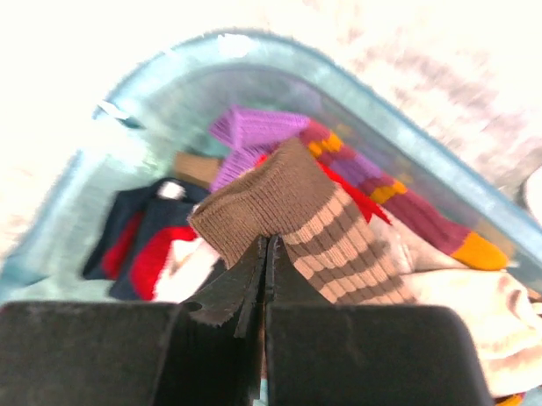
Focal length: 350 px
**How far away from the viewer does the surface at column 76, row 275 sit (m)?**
About 0.218 meters

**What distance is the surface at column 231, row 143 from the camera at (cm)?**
About 22.0 centimeters

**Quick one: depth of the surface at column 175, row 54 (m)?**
About 0.147 meters

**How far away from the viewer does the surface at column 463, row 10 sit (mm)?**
About 220 millimeters

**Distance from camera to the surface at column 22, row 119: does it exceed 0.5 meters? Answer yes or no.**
No

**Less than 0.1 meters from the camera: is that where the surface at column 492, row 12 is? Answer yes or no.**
No

